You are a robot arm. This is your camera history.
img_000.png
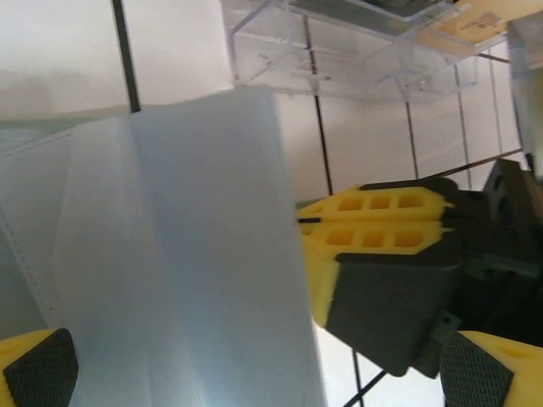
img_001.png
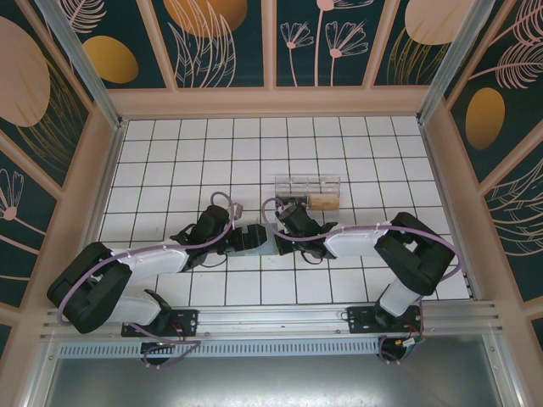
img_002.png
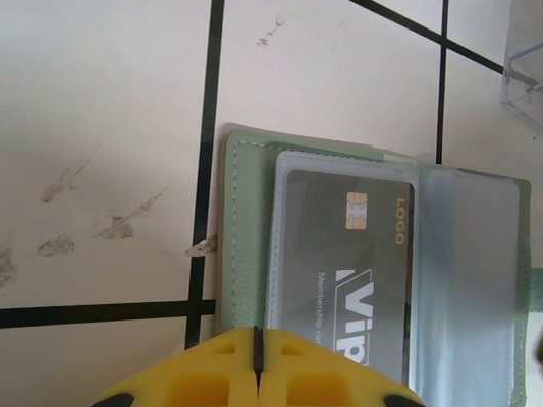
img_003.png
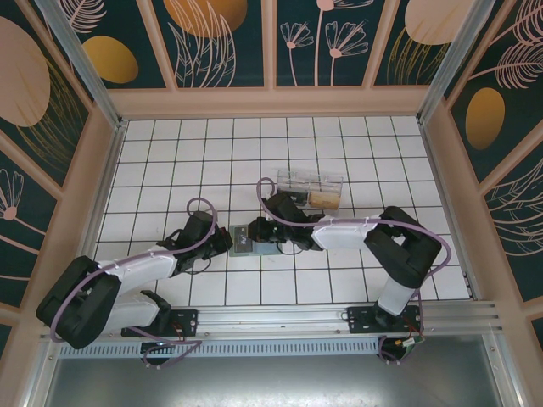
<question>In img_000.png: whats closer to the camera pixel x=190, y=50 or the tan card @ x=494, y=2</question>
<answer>pixel x=190, y=50</answer>
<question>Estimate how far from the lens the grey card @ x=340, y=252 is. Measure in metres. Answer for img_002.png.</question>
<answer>0.12 meters</answer>
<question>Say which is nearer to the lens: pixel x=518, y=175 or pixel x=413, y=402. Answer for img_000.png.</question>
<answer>pixel x=518, y=175</answer>
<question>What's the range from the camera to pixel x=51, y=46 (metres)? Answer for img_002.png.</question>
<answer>0.08 meters</answer>
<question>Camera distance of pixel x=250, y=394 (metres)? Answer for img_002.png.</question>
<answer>0.06 meters</answer>
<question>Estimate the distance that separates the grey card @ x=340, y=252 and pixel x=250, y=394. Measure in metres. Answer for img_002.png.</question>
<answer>0.06 meters</answer>
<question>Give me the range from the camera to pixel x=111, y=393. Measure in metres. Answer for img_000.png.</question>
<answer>0.11 meters</answer>
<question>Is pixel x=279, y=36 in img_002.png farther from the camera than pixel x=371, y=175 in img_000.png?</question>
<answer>no</answer>
